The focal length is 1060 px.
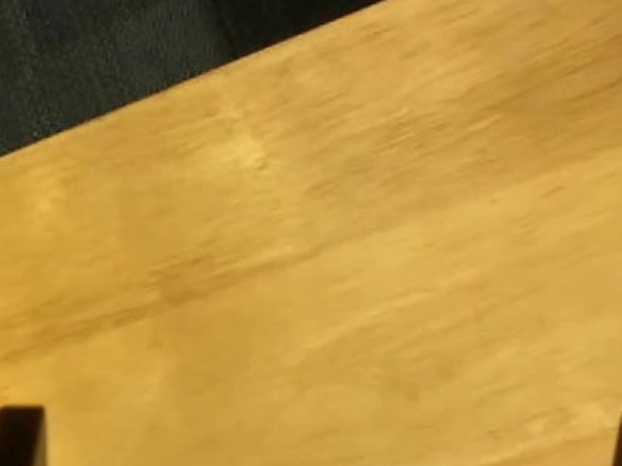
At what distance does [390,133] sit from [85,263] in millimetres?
105

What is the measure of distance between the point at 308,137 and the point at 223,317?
0.062 meters

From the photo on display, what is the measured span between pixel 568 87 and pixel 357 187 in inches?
2.62

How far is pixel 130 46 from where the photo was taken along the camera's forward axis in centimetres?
111.5

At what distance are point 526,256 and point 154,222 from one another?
114 mm

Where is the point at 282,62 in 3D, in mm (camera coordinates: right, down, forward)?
(-10, -53, 339)

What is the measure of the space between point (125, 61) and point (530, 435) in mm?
865

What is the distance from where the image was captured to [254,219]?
1.104 ft

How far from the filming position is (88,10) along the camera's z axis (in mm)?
1121

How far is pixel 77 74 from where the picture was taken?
1.116 metres

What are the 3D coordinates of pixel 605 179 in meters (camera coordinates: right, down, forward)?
(0.084, -0.015, 0.330)

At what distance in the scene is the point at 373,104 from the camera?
1.104 ft

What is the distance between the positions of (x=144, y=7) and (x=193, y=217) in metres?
0.824

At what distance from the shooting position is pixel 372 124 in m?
0.336

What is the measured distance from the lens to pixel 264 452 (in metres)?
0.330

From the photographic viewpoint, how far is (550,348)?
1.075 feet

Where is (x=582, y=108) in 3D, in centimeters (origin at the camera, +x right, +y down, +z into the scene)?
(7.8, -3.6, 33.2)

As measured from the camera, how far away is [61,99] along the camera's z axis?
1115 millimetres
